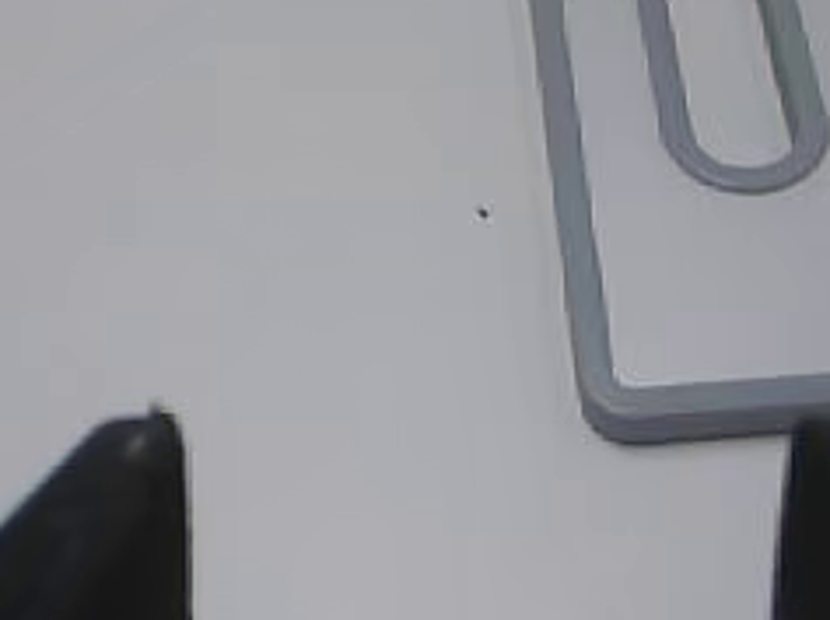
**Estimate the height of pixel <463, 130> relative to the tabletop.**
Approximately 0.0 centimeters.

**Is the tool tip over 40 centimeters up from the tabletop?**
No.

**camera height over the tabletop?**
Approximately 33.9 centimeters.

